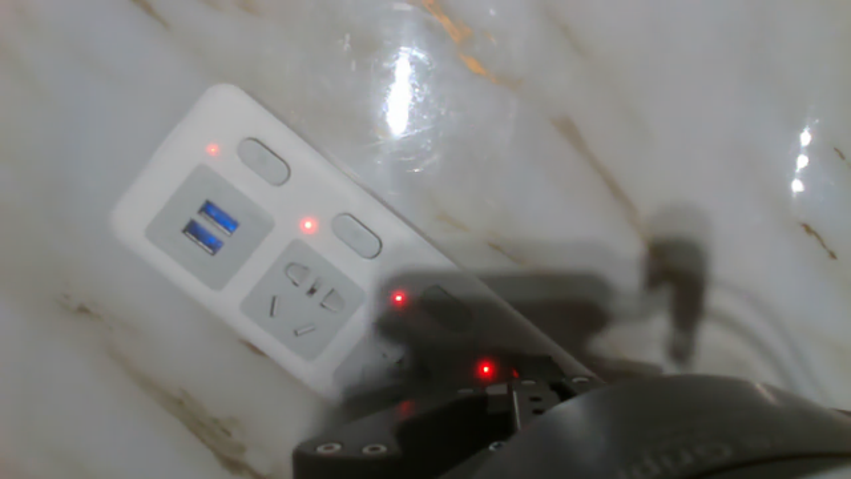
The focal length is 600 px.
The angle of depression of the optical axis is 86 degrees.
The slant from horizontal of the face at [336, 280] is 1 degree.
